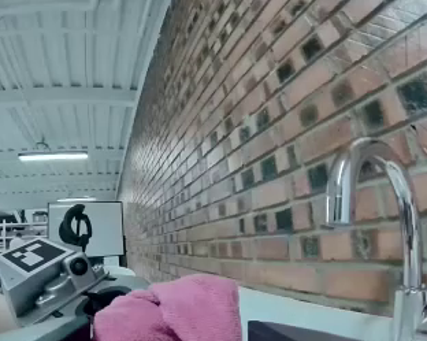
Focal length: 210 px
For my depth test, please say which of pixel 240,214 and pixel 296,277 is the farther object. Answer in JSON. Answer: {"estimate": "pixel 240,214"}
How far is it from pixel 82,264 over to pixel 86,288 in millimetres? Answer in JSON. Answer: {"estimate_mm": 24}
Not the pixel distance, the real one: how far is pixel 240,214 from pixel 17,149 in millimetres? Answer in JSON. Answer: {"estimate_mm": 3981}
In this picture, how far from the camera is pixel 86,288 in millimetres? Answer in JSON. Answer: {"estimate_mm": 147}
